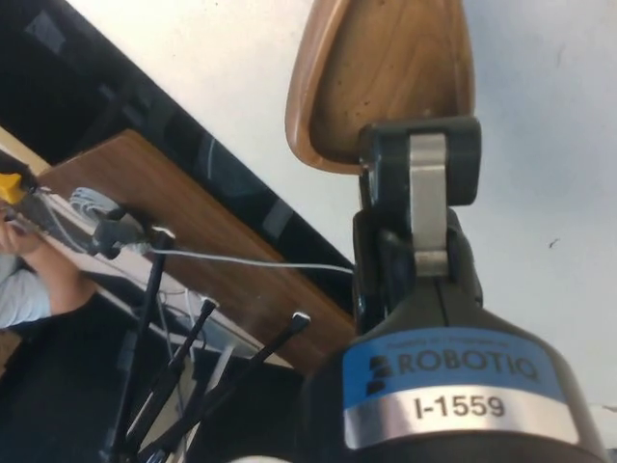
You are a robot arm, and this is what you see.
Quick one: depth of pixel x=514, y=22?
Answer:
29.6 cm
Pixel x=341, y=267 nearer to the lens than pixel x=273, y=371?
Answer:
yes
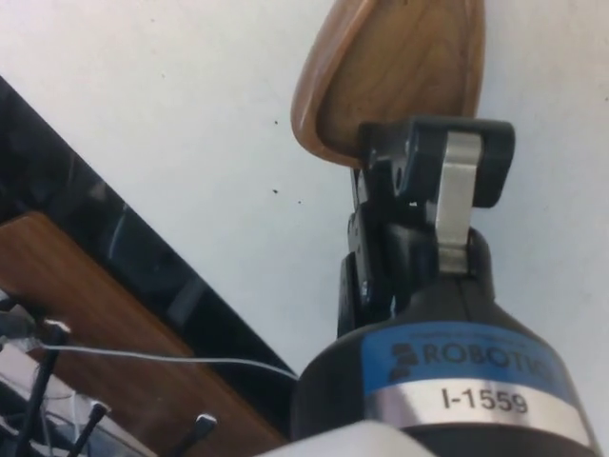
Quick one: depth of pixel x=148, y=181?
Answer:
45.2 cm
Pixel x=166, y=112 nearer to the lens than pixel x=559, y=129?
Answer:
no
